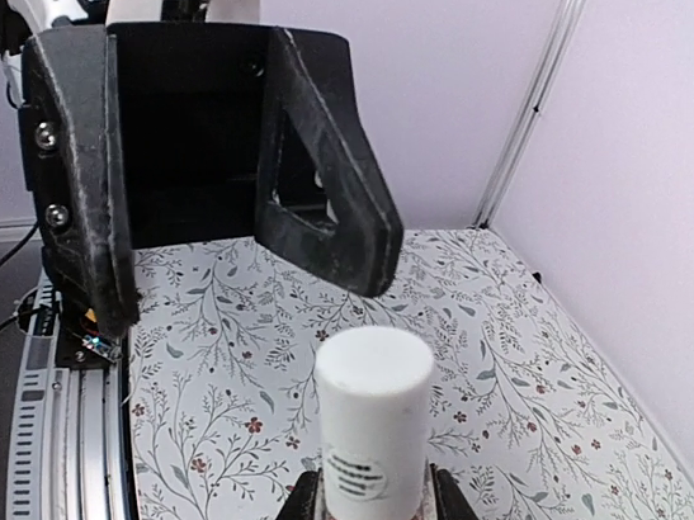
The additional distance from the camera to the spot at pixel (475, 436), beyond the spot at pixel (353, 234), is 402mm.
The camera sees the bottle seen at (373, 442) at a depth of 54mm.
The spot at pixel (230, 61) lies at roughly 108mm from the camera.
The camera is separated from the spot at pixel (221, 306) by 565mm.
